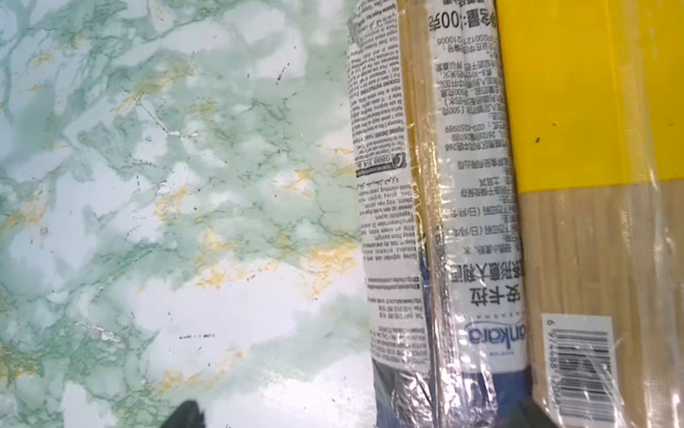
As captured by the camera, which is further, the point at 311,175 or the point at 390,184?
the point at 311,175

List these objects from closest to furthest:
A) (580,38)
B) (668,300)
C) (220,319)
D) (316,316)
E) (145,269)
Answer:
1. (668,300)
2. (580,38)
3. (316,316)
4. (220,319)
5. (145,269)

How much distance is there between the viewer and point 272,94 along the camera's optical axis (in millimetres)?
264

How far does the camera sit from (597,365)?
0.165m

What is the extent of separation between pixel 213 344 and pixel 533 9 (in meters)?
0.242

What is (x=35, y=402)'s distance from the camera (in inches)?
12.67

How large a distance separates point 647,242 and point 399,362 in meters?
0.106

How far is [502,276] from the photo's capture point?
18.4 centimetres

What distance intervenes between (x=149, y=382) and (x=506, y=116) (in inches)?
10.27

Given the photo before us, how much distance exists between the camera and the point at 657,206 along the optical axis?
0.155m

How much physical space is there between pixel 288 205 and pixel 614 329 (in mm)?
167

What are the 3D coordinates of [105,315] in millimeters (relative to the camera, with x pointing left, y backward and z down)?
(163, -303, 64)

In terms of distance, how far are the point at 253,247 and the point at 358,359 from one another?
8.6cm

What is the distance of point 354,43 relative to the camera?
0.703ft

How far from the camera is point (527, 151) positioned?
0.608ft

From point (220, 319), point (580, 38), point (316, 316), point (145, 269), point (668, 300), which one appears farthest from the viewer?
point (145, 269)

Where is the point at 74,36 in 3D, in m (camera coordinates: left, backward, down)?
(0.213, -0.334, -0.133)

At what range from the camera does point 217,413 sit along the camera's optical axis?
26.5 centimetres

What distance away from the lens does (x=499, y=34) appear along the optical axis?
0.199 m

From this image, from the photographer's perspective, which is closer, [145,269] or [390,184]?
[390,184]

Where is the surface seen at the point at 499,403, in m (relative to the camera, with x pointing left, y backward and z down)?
(-0.064, -0.182, 0.072)

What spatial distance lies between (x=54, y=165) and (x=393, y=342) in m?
0.295

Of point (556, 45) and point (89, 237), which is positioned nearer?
point (556, 45)
